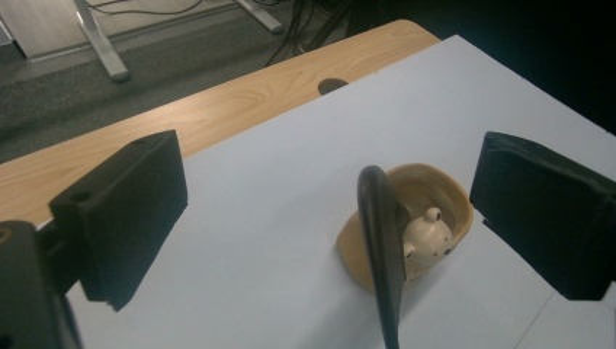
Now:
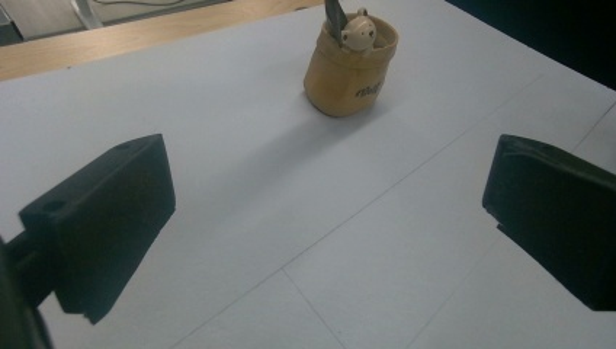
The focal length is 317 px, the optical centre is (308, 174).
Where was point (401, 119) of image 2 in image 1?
[462, 286]
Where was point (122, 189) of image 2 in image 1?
on the gripper
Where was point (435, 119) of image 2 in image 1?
[504, 281]
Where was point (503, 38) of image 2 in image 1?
[573, 120]
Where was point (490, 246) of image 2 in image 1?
out of view
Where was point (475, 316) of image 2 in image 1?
out of view
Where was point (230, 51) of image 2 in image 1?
[241, 179]
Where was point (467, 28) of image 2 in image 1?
[528, 107]
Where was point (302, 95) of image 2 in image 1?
[335, 254]
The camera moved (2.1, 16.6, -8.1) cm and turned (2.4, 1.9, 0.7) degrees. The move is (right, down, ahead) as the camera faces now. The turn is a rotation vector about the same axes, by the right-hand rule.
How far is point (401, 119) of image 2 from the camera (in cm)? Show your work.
In image 1: (462, 286)
Lens distortion: small
Without the rotation = (462, 286) rotated by (-2.4, -1.9, -0.7) degrees = (453, 297)
Shift in y = 297 - 119 = 178 px
Pixels from centre = 297 - 174 = 123 px
Depth = (focal length * move down - pixels from centre * move ahead) / shift = (317 * 16.6 - 123 * (-8.1)) / 178 = (5262.2 - (-996.3)) / 178 = 6258.5 / 178 = 35.2 cm
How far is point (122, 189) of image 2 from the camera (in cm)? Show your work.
In image 1: it moves with the camera, so can't triangulate
Depth by eye: about 6.7 cm
